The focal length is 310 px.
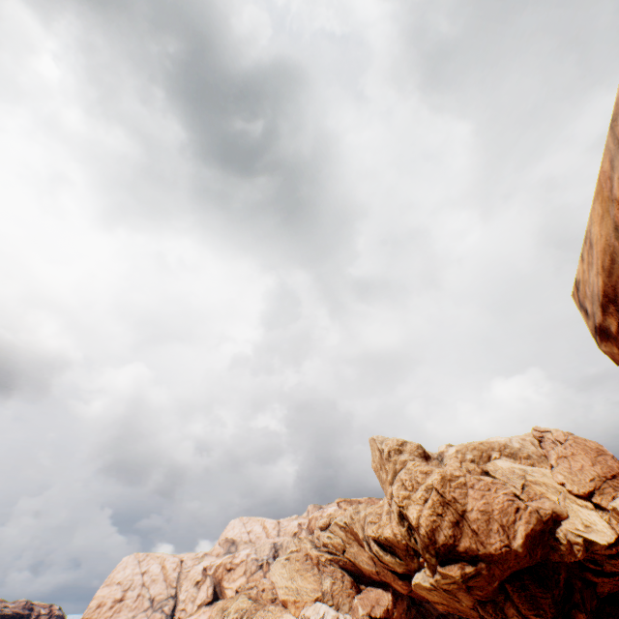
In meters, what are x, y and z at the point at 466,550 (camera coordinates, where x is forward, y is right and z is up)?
(48.28, 24.52, -37.64)

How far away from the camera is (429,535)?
50438 mm

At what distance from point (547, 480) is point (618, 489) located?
9.55 metres

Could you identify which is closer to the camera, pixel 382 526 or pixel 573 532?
pixel 573 532

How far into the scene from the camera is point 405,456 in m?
65.7

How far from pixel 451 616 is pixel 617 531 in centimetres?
5087

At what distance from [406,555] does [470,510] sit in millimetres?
27333

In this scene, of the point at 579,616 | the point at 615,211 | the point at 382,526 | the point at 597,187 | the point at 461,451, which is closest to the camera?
the point at 615,211

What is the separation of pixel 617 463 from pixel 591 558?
55.0ft

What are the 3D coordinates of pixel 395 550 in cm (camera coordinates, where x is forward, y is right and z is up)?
(6881, 1903, -5365)

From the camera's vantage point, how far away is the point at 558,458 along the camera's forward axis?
59.0 m

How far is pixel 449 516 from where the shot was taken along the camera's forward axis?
50.9 metres

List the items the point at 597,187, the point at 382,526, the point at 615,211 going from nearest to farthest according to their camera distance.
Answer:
1. the point at 615,211
2. the point at 597,187
3. the point at 382,526

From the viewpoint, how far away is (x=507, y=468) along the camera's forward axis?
59.3 metres

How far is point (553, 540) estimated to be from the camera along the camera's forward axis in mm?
48281

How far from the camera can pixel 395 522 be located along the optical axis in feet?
229

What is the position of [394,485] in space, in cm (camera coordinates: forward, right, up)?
(6231, 1704, -3534)

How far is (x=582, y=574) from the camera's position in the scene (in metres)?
49.9

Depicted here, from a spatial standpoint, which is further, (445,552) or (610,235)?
(445,552)

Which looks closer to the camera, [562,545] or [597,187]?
[597,187]

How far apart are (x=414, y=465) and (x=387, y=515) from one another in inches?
866

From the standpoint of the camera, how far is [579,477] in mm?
54031

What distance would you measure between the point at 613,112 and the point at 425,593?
90.9m
